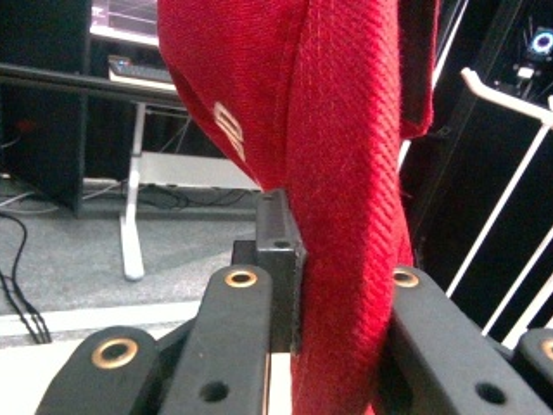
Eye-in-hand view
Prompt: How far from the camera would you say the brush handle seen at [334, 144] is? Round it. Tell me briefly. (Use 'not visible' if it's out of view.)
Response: not visible

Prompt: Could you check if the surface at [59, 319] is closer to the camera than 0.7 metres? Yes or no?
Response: No

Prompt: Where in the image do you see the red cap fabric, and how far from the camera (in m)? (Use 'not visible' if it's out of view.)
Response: [334, 173], 0.07 metres

